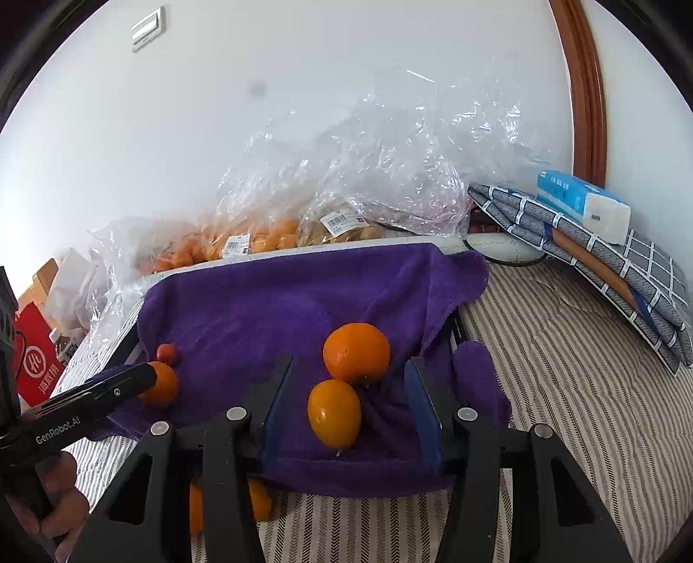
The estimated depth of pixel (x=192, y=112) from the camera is 0.319 metres.
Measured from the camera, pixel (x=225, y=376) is 0.197 metres away.
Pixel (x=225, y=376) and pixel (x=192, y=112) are 0.438 metres apart.
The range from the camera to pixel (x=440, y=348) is 0.175 metres.
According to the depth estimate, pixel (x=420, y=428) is 0.087 metres from the camera.
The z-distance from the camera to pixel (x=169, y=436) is 0.058 metres.
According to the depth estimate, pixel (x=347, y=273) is 0.267 metres from the camera.
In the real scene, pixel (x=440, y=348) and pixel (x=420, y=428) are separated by 0.096 metres, point to point.
